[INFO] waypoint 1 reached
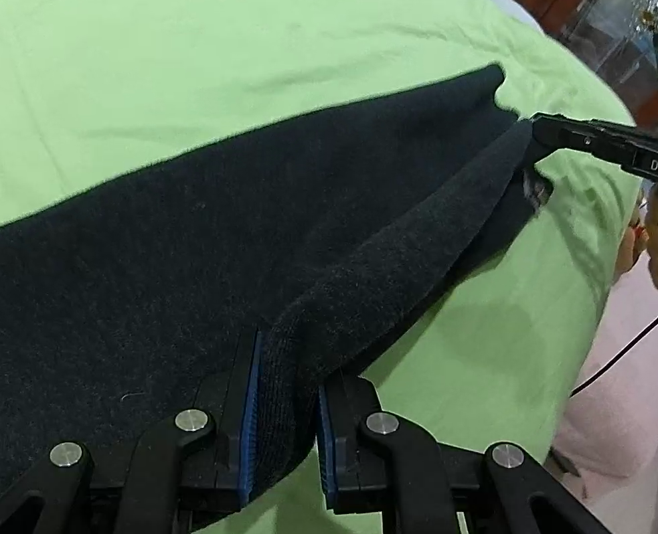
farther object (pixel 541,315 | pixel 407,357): pixel 541,315
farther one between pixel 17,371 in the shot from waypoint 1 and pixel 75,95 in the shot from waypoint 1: pixel 75,95 in the shot from waypoint 1
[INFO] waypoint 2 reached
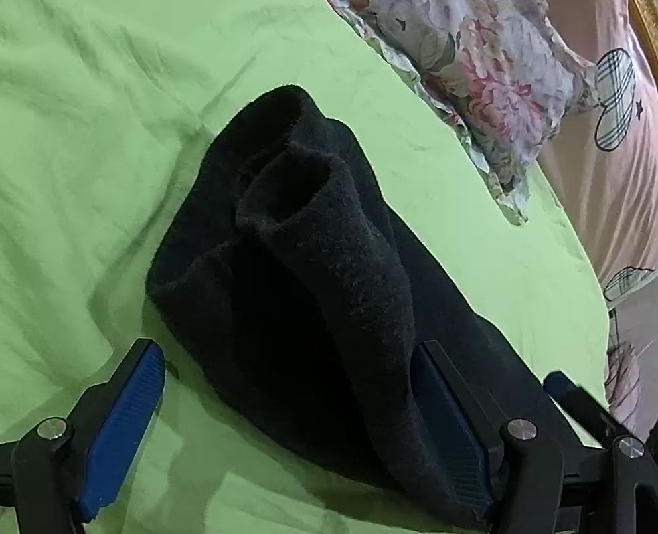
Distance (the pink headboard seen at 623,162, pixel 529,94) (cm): 38.3
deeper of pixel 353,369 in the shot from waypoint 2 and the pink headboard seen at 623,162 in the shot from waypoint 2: pink headboard seen at 623,162 in the shot from waypoint 2
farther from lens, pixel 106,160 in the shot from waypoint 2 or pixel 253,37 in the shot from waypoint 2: pixel 253,37 in the shot from waypoint 2
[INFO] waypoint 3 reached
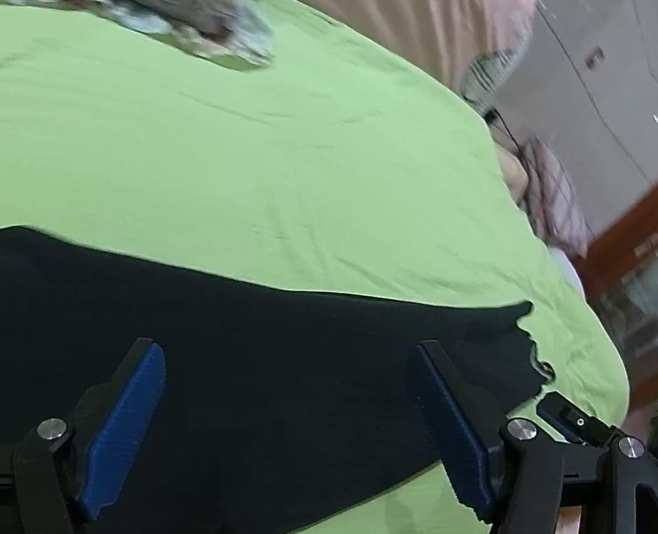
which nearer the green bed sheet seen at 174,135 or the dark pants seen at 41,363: dark pants
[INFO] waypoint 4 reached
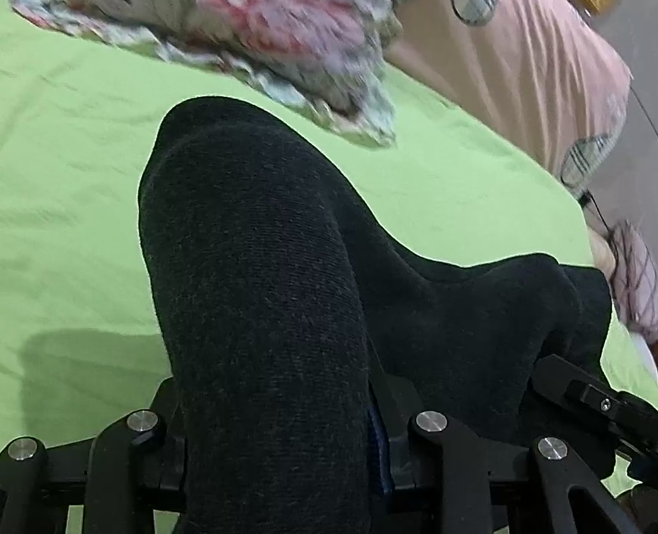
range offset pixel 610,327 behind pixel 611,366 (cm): 9.5
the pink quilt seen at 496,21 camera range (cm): 54.7
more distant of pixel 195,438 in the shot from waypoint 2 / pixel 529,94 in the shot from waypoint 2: pixel 529,94 in the shot from waypoint 2
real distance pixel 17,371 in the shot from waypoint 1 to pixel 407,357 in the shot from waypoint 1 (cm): 15.3
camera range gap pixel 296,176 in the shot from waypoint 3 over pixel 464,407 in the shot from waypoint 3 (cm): 27.4
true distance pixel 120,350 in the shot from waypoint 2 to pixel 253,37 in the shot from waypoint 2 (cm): 20.6
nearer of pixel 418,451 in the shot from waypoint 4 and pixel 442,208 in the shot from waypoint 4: pixel 418,451 in the shot from waypoint 4
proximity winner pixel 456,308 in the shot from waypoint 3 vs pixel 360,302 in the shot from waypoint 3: pixel 360,302 in the shot from waypoint 3
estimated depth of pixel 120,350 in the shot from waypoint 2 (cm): 11.5
